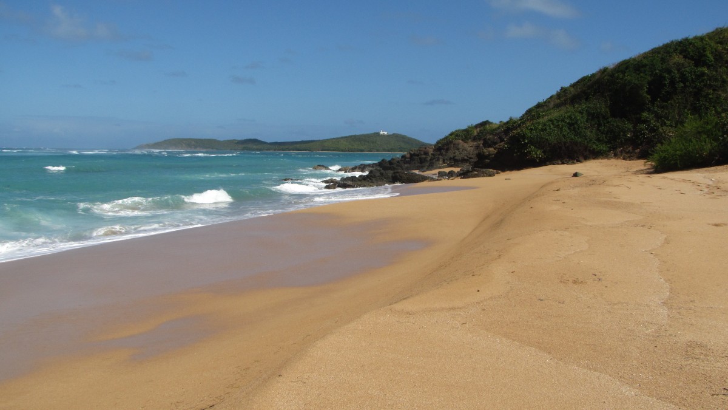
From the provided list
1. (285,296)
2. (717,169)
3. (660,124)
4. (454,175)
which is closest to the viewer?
(285,296)

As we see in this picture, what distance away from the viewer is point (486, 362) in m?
3.45

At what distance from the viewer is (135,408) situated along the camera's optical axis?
3932 millimetres

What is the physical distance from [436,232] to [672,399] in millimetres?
7849

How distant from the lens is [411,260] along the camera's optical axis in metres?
8.38

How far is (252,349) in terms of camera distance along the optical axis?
4777mm

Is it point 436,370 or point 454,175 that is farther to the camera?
point 454,175

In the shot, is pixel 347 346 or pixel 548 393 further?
pixel 347 346

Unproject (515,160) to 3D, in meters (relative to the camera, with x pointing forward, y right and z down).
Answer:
(25.31, 7.61, -2.23)

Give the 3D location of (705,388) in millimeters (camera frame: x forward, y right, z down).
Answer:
(2934, 1987, 1067)

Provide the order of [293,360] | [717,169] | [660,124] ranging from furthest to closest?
[660,124] > [717,169] > [293,360]

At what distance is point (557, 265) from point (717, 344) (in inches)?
83.1

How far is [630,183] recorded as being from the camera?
455 inches

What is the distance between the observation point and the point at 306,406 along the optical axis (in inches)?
120

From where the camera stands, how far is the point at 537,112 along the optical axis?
1069 inches

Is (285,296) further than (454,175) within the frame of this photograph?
No

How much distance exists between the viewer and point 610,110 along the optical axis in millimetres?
23766

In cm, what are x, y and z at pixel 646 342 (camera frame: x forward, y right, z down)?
(358, 201, 97)

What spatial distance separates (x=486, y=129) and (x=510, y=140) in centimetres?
1886

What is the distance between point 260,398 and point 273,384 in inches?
6.7

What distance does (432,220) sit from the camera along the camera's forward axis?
1191 centimetres

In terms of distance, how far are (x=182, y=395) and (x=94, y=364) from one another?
1.64 metres

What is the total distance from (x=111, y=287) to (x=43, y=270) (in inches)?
81.8
